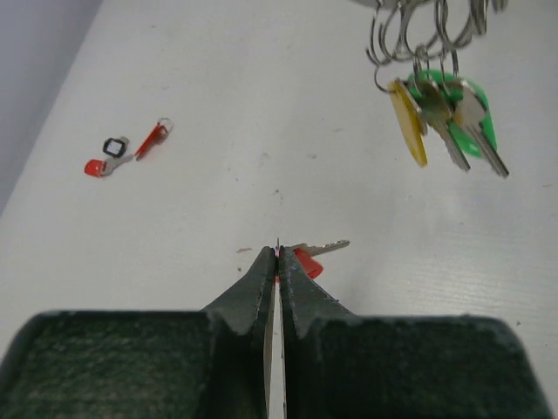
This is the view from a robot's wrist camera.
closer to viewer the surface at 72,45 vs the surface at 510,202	the surface at 510,202
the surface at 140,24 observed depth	535 mm
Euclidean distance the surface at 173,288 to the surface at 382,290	184 mm
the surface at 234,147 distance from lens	337 mm
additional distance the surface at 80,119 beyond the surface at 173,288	207 mm
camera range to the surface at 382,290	225 mm
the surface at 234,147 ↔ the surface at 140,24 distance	352 mm
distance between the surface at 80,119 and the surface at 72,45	216 mm
